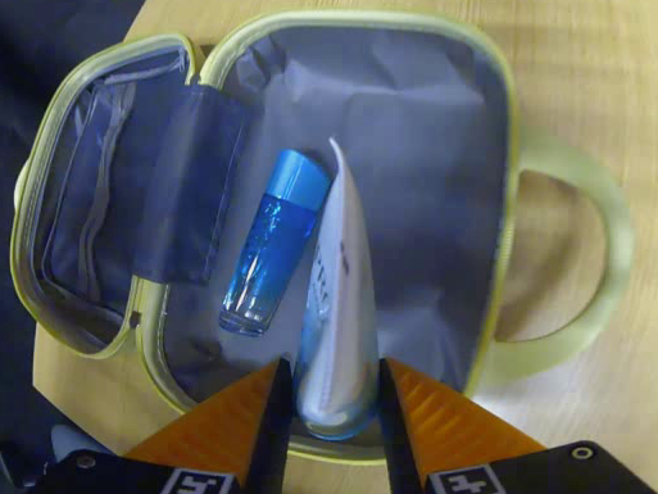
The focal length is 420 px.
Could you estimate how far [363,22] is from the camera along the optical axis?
22.9 cm

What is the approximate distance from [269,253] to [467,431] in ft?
0.659

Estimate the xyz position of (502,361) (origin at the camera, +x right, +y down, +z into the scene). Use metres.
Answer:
(0.090, 0.071, 0.197)

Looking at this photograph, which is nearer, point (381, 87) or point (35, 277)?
point (381, 87)

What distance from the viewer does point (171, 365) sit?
0.268m

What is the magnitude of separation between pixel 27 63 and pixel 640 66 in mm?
927

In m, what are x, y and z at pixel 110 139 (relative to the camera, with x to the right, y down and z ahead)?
(-0.214, -0.113, 0.350)

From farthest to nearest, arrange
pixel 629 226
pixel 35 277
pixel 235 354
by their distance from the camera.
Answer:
1. pixel 35 277
2. pixel 235 354
3. pixel 629 226

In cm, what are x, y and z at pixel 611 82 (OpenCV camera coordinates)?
(20.7, -12.5, 22.5)

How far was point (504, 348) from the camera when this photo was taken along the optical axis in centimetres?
19.6

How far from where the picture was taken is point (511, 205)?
0.179m

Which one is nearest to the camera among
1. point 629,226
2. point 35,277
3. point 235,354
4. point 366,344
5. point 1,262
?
point 366,344

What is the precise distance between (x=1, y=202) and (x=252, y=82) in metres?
0.777

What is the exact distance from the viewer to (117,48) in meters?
0.321

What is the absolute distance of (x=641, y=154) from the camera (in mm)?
218

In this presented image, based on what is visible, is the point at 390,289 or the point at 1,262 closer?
the point at 390,289

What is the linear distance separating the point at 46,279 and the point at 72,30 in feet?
1.837

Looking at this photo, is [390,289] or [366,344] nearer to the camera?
[366,344]

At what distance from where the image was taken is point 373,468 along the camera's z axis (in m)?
0.264

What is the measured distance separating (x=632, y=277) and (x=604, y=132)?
0.114 meters

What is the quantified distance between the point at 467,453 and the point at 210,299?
245 millimetres

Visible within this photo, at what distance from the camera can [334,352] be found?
0.127 meters

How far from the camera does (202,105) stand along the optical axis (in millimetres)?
266
